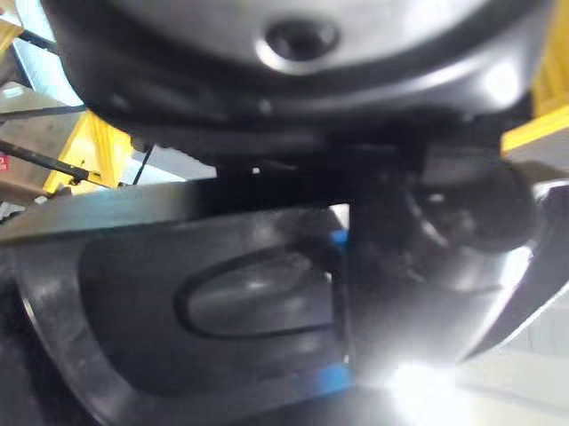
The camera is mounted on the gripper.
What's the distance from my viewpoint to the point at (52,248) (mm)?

around 74 mm

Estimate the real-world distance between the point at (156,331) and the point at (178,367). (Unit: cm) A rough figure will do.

around 2 cm

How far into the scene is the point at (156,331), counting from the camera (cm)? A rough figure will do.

around 8 cm

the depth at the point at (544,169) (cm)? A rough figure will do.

around 6 cm

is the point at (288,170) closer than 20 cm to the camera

yes

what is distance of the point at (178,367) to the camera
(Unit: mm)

around 92 mm

